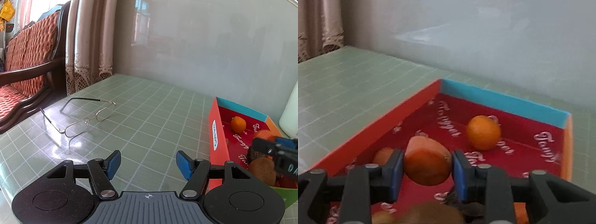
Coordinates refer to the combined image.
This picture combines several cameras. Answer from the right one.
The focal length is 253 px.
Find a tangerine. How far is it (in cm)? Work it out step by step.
Location: (483, 133)
Edge pixels: (465, 133), (501, 133)
Span in the image = 501 - 465 = 36 px
Real span ≈ 4.0 cm
Distance = focal length × real span / span in the image = 253 × 4.0 / 36 = 28.1 cm
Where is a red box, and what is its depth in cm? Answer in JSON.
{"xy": [380, 128], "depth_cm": 22.6}
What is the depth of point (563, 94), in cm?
42.0
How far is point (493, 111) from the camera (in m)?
0.296
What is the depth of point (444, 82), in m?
0.314
